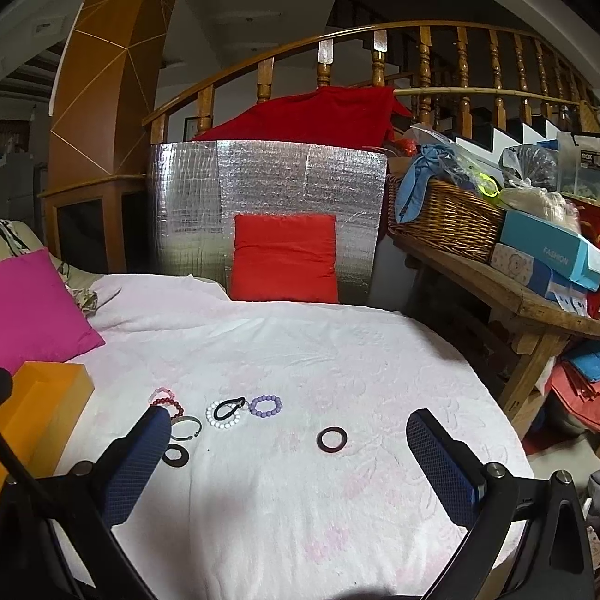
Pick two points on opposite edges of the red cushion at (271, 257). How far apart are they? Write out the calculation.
Real size ≈ 38.3 cm
Endpoints: (234, 256), (335, 259)
Size in the image = √((335 - 234)² + (259 - 256)²) = 101 px
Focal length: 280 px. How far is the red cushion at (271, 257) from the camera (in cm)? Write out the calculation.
Depth = focal length × real size / size in the image = 280 × 38.3 / 101 = 106.2 cm
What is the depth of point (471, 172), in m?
0.586
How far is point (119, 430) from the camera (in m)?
0.395
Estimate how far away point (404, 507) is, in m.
0.307
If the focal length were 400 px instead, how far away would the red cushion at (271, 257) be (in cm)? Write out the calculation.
Depth = focal length × real size / size in the image = 400 × 38.3 / 101 = 151.7 cm
